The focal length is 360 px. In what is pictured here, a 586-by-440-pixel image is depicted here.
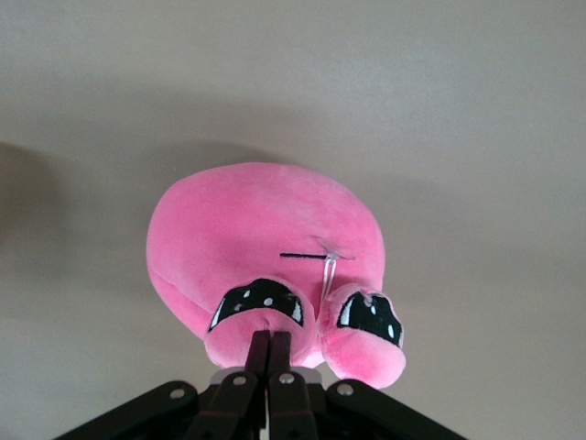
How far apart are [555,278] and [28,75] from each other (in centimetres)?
69.6

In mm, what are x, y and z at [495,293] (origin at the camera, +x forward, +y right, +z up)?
(474, 270, -97)

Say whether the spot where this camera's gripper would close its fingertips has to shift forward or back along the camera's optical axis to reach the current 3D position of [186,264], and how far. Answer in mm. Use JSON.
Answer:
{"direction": "forward", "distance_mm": 91}

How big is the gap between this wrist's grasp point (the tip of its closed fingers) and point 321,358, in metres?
0.026

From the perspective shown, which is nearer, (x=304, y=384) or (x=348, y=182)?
(x=304, y=384)

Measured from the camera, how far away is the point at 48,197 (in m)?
0.453

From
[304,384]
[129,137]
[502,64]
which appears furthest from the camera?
[129,137]

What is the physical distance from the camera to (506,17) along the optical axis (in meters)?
0.367

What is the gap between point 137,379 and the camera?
0.546 metres

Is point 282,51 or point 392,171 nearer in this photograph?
point 282,51

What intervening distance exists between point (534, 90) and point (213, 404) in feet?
1.486

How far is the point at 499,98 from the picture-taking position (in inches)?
15.48

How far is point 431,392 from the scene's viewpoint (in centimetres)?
53.3

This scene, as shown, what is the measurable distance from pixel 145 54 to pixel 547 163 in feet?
1.576

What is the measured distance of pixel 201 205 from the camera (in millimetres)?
284

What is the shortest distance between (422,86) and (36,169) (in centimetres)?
47.8

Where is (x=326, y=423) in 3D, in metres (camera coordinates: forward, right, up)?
(0.107, 0.009, -0.061)

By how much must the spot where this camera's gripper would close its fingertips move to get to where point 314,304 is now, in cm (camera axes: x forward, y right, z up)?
(3.1, 2.1, 1.4)

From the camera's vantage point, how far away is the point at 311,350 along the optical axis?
6.34 inches

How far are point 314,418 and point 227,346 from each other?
6.7 cm

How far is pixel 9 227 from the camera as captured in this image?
0.470m

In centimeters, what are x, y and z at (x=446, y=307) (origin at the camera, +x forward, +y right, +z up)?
(48.4, 20.7, -11.8)

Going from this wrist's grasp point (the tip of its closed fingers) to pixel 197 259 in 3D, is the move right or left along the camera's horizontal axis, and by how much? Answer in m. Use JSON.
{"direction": "left", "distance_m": 0.058}

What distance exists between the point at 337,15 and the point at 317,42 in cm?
3.4

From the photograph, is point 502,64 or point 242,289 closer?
point 242,289

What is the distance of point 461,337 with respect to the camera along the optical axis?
1.637 ft

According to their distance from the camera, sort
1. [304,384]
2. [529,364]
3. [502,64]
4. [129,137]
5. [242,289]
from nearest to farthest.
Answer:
[304,384]
[242,289]
[502,64]
[129,137]
[529,364]
